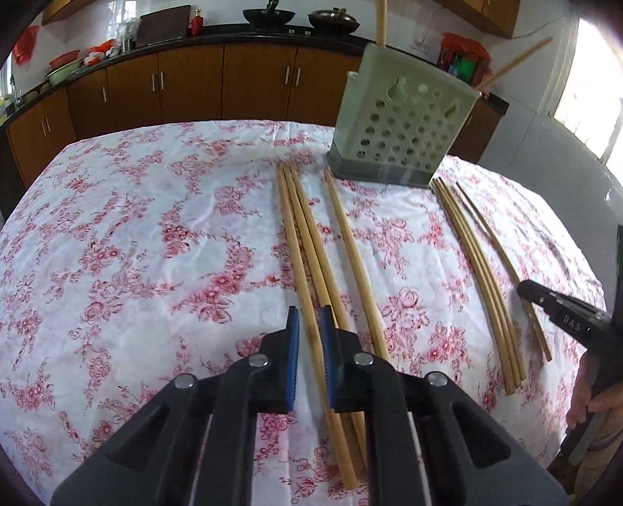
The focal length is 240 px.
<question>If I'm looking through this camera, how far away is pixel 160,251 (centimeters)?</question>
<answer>~14.2 centimeters</answer>
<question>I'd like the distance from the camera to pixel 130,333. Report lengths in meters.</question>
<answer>~0.104 meters</answer>
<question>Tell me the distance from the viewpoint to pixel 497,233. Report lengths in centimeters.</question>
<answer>~24.1 centimeters</answer>
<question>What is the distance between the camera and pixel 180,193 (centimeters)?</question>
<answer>~18.1 centimeters</answer>
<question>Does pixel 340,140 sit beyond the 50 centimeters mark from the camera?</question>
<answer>no</answer>
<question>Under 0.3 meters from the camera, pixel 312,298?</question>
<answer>yes</answer>
